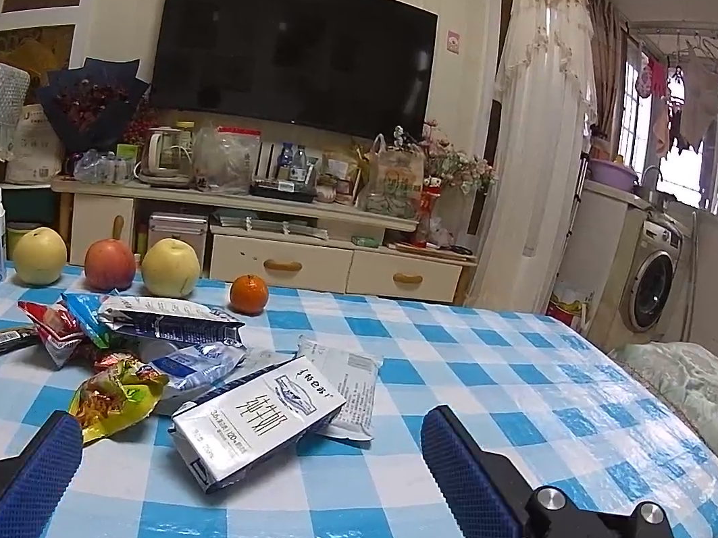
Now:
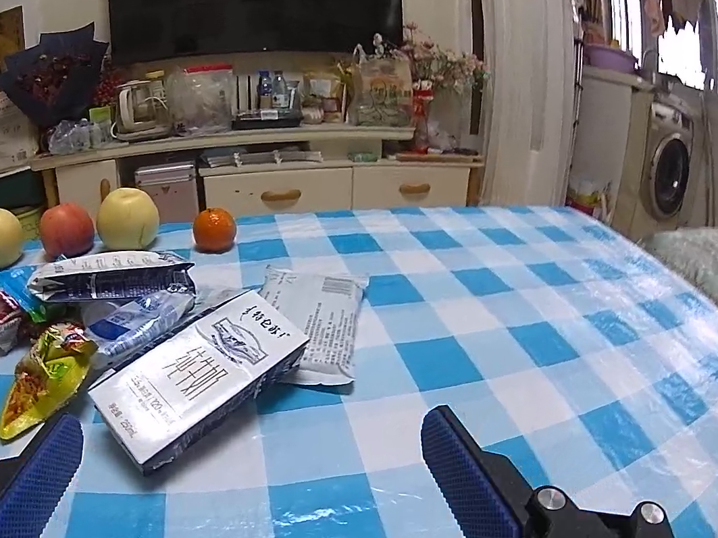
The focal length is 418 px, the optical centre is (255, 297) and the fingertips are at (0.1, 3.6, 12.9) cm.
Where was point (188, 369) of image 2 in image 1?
[256, 411]
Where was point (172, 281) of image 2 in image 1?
[226, 336]
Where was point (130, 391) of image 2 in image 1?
[210, 422]
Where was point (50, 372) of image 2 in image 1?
[128, 396]
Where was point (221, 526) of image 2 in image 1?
[274, 537]
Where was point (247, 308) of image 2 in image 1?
[301, 370]
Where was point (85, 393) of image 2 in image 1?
[155, 418]
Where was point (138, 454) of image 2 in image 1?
[216, 474]
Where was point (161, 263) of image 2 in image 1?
[216, 318]
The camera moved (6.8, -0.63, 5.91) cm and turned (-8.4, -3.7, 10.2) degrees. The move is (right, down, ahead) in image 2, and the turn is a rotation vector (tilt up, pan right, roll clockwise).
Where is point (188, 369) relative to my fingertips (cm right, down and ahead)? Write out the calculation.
Match in image 1: (256, 411)
Lens distortion: small
With the camera's turn undone = (256, 411) rotated by (8.4, 3.7, -10.2) degrees = (297, 344)
Parallax in x = 297 - 188 = 109 px
Pixels from centre = 297 - 255 = 42 px
Depth = (focal length * move right - pixels from centre * move ahead) / parallax = (418 * 6.8 - 42 * 5.91) / 109 = (2842.4 - 248.22) / 109 = 2594.18 / 109 = 23.8 cm
Right of the camera = (x - centre x) * depth / focal length = (188 - 255) * 23.8 / 418 = -3.8 cm
Down from the camera = (y - centre y) * depth / focal length = (369 - 297) * 23.8 / 418 = 4.1 cm
From the fingertips = (right, down, depth) - fingertips = (-3.8, 4.1, 23.8) - (0.1, 3.6, 12.9) = (-3.9, 0.5, 10.9) cm
Between the fingers? no
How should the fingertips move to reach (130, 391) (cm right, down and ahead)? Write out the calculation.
Match in image 1: (210, 422)
Lens distortion: small
With the camera's turn undone = (210, 422) rotated by (8.4, 3.7, -10.2) degrees = (255, 361)
Parallax in x = 255 - 130 = 125 px
Pixels from centre = 255 - 255 = 0 px
Depth = (focal length * move right - pixels from centre * move ahead) / parallax = (418 * 6.8 - 0 * 5.91) / 125 = (2842.4 - 0) / 125 = 2842.4 / 125 = 22.7 cm
Right of the camera ≈ -7.2 cm
Down from the camera ≈ 5.4 cm
From the fingertips = (right, down, depth) - fingertips = (-7.2, 5.4, 22.7) - (0.1, 3.6, 12.9) = (-7.3, 1.8, 9.8) cm
Between the fingers? no
